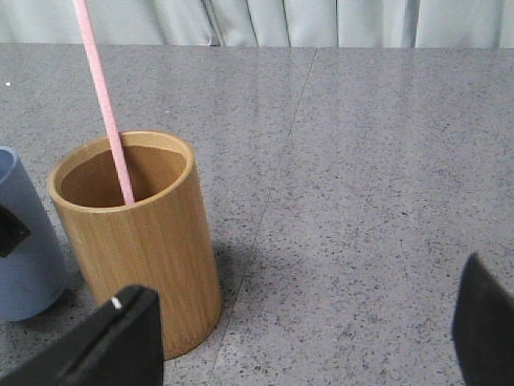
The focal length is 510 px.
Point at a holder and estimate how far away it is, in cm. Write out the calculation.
Position in the image: (146, 241)
Endpoints: (77, 260), (208, 231)
Size in the image = sqrt((208 - 77)^2 + (260 - 231)^2) = 134 px
Real size: about 7.7 cm
Depth = focal length * real size / size in the image = 510 * 7.7 / 134 = 29.3 cm
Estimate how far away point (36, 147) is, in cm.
57.2
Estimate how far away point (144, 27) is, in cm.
78.2
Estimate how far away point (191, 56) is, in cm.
75.1
